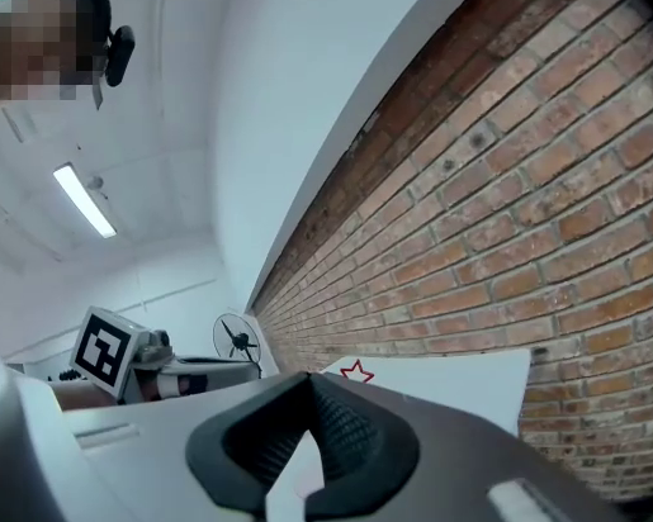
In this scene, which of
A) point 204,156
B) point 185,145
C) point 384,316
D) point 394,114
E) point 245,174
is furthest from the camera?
point 204,156

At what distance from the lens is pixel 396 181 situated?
500 millimetres

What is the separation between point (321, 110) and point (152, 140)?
205.0 cm

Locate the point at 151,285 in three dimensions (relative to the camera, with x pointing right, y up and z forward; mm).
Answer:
(-2666, -317, 2236)

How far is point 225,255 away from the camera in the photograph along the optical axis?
2.49m

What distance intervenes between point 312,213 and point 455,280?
2.029 ft

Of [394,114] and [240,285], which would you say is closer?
[394,114]

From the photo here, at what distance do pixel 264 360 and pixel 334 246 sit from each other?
2469 mm

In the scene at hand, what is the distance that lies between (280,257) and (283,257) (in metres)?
0.04

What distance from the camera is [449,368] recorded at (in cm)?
41.8

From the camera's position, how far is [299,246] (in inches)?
39.75

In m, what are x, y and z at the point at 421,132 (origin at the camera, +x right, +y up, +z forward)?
(0.230, 0.311, 0.402)

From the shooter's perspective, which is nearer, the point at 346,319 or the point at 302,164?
the point at 302,164

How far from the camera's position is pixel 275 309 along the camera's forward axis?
1.69 m

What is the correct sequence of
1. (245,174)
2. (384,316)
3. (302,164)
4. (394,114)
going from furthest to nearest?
(245,174) > (384,316) > (302,164) > (394,114)

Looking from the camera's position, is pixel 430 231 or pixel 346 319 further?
pixel 346 319

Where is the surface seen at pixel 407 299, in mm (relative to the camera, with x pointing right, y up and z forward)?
(249, -114, 557)

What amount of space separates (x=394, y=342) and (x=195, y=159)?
8.342 feet

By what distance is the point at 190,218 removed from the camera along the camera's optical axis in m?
2.57

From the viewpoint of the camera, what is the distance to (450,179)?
387 mm

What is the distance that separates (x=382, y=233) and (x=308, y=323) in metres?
0.81

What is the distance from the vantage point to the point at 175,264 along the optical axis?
2531 mm

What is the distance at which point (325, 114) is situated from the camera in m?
0.44
